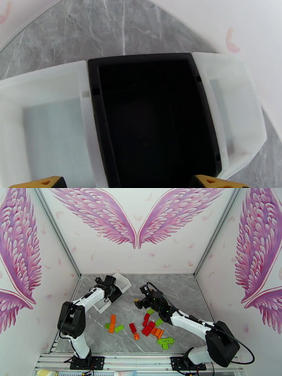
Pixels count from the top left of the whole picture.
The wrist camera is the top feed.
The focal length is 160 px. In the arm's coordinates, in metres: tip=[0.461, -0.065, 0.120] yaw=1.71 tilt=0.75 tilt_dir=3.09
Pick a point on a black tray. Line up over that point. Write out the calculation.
Black tray: pixel (141, 57)
Where the gripper would land: (114, 166)
Gap right in the picture ≈ 0.017 m
Gap up in the picture ≈ 0.113 m
Picture right, in the arm's axes = (cos(yaw), sin(yaw)) = (cos(1.71), sin(1.71)) = (-0.139, 0.990)
Picture up, in the arm's axes = (-sin(yaw), cos(yaw)) = (-0.990, -0.139)
Move = gap right * picture right + gap up * picture up = 0.017 * (-0.139, 0.990) + 0.113 * (-0.990, -0.139) = (-0.114, 0.001) m
Target = tip + move = (0.461, -0.065) + (-0.114, 0.001) = (0.347, -0.064) m
Length of the move = sqrt((-0.114)^2 + 0.001^2) = 0.114 m
Lined up to begin with (within 0.02 m)? 0.114 >= 0.02, so no
